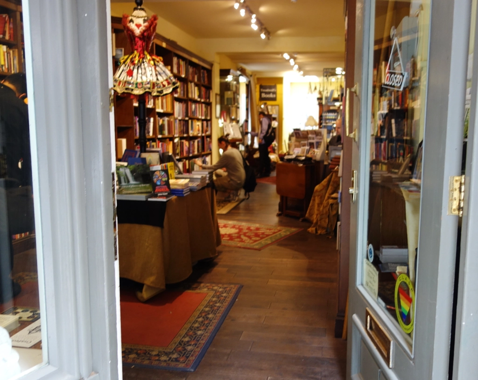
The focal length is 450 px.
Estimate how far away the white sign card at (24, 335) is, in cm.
110.4
